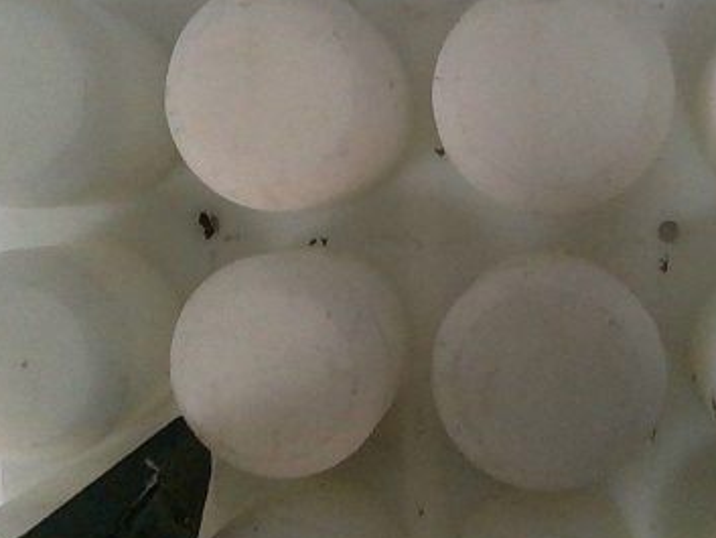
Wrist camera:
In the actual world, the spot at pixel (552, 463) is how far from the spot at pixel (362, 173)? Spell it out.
four centimetres
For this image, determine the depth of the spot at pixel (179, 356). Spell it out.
nine centimetres
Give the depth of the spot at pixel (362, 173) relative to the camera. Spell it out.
nine centimetres
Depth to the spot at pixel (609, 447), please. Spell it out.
eight centimetres
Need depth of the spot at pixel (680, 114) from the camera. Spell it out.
nine centimetres
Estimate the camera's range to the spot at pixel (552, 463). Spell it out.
eight centimetres
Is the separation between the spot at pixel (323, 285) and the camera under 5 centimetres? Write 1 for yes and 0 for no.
0
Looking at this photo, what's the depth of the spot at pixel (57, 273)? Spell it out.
ten centimetres
